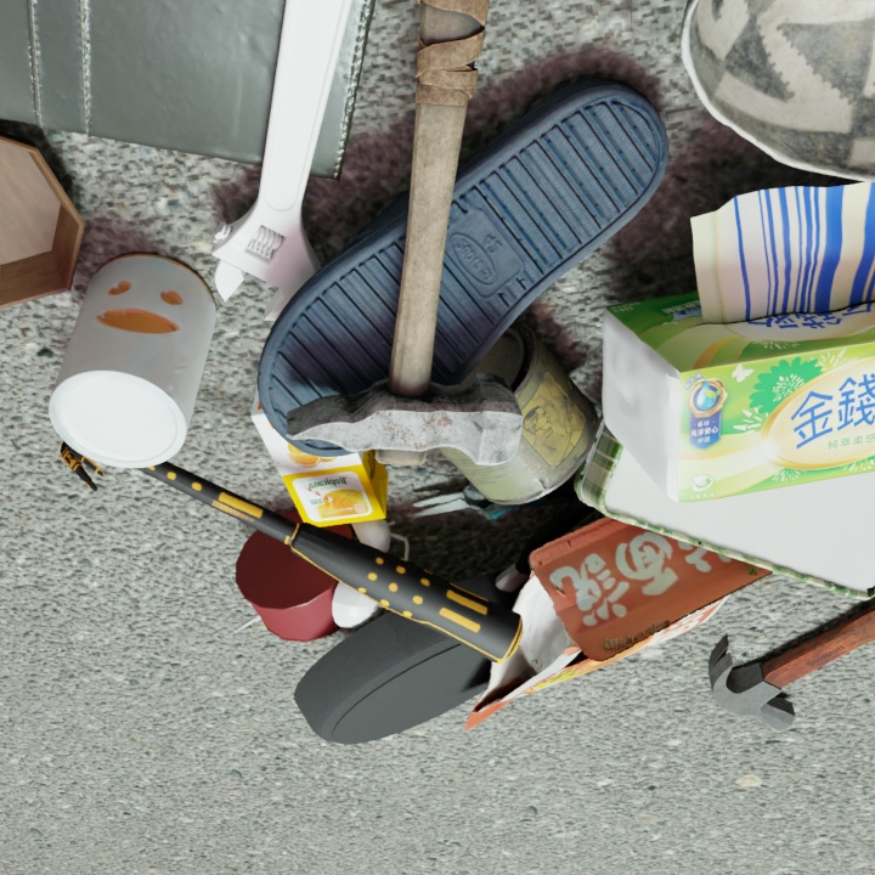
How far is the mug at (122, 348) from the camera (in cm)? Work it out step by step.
Opposite edges: (170, 257), (102, 466)
Actual size ≈ 13.1 cm
Apparent size = √((170 − 102)² + (466 − 257)²) = 220 px
Focal length ≈ 1120 px
Depth = focal length × actual size ÷ apparent size = 1120 × 13.1 ÷ 220 = 66.7 cm
